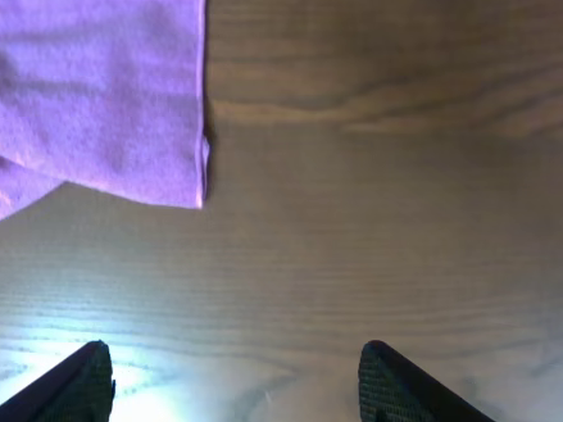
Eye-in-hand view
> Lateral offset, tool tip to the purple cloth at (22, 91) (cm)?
left 12.9 centimetres
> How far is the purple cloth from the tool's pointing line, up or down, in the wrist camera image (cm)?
up 3.9 centimetres
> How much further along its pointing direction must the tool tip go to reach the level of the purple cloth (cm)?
19.1 centimetres
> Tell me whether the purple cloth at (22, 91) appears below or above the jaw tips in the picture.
above
